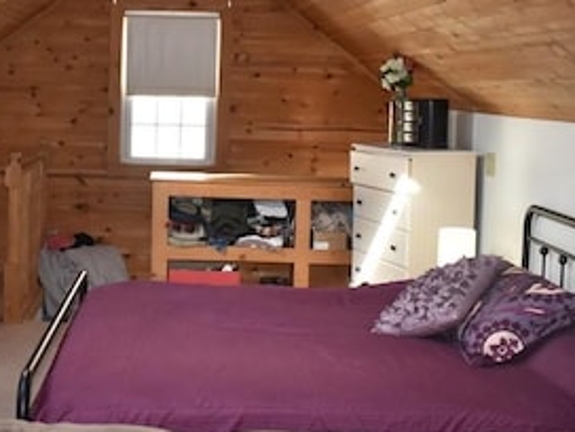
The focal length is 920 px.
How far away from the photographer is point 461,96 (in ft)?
18.5

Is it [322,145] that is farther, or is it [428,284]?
[322,145]

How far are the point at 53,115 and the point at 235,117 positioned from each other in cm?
144

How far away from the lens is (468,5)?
3.88m

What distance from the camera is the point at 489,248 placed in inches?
214

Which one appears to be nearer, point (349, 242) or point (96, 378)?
point (96, 378)

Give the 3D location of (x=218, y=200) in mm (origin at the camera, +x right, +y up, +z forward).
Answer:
(-494, 114, 6579)

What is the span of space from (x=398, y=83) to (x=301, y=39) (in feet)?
5.64

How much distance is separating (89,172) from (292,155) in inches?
63.5

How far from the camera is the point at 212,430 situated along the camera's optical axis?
9.13 feet

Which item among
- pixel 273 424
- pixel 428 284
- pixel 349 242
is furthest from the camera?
pixel 349 242

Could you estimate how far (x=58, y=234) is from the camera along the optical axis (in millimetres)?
7105

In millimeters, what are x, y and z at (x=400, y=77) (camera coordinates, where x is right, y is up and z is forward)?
(663, 831, 5622)

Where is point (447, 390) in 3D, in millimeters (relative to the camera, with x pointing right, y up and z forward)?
(495, -551, 3078)

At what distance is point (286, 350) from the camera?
3.36 m

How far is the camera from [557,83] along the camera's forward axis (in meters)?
4.05

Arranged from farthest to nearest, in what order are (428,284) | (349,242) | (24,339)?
1. (349,242)
2. (24,339)
3. (428,284)

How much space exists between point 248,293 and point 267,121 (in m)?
3.28

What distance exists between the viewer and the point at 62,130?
7.11 m

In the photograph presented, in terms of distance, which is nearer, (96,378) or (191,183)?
(96,378)

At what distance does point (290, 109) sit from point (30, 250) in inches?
92.9

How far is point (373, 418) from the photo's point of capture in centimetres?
288

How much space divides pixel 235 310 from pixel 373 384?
947mm
